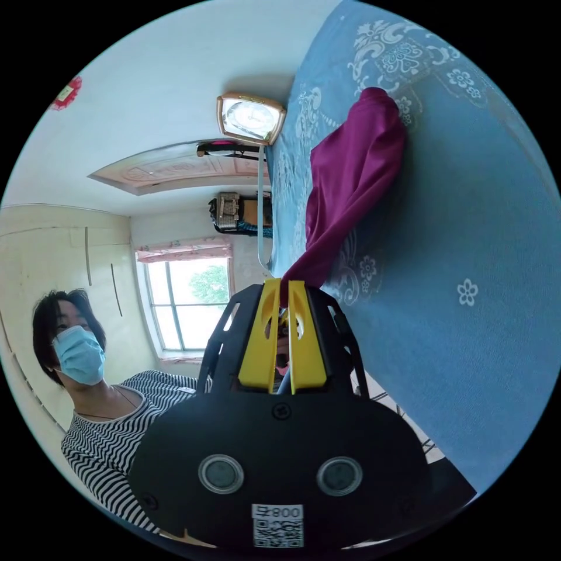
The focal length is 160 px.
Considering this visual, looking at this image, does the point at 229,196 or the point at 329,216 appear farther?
the point at 229,196

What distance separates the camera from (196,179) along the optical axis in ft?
8.431

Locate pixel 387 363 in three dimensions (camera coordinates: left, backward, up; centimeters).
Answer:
(-22.5, -28.6, -16.5)

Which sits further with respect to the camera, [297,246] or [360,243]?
[297,246]

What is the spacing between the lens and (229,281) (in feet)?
16.131

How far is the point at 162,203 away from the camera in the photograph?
311.5 centimetres

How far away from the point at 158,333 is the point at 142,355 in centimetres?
113.0

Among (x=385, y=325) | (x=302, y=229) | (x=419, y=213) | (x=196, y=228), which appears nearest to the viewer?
(x=419, y=213)

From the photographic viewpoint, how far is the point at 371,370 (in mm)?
334

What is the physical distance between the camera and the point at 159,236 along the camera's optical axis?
4019 mm

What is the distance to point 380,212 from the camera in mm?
295

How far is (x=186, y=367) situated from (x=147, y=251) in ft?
14.030

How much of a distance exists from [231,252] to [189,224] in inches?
59.36

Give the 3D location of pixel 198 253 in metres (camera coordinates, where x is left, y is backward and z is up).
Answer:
(2.529, -4.491, 1.001)

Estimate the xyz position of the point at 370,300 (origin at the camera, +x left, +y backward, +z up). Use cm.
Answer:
(-20.7, -35.4, -3.3)

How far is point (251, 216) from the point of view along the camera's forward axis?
3499mm

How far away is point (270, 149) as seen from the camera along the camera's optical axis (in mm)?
1294

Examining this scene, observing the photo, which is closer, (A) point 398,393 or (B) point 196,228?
(A) point 398,393

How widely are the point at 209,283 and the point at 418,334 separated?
5464 millimetres

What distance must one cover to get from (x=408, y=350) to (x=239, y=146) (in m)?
2.214

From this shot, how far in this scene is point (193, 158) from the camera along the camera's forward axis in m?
1.678

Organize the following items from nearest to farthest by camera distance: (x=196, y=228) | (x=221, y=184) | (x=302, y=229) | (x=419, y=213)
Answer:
(x=419, y=213)
(x=302, y=229)
(x=221, y=184)
(x=196, y=228)

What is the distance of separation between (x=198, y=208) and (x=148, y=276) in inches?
115.23
